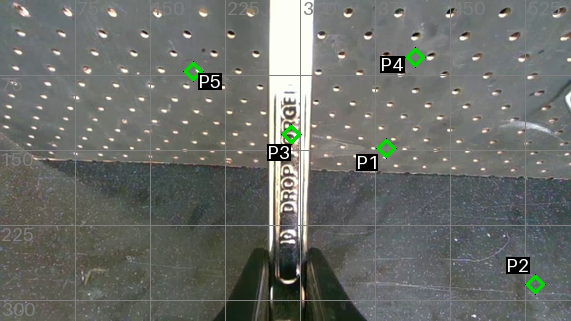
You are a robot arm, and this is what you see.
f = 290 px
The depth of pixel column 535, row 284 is twenty-two centimetres.
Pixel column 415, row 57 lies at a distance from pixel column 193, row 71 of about fourteen centimetres.
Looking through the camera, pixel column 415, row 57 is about seventeen centimetres away.
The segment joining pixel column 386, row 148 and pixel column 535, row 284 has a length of fifteen centimetres.
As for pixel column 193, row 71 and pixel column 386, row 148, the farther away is pixel column 386, row 148.
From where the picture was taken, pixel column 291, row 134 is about eight centimetres away.
